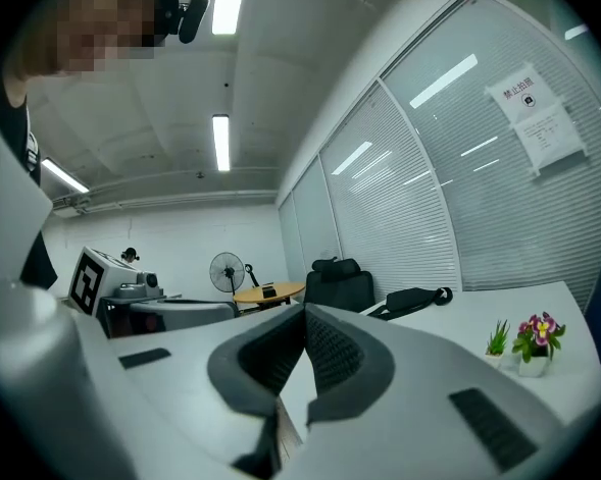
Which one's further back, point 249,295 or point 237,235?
point 237,235
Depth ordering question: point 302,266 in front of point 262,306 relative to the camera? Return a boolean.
false
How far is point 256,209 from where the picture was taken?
3.64 metres
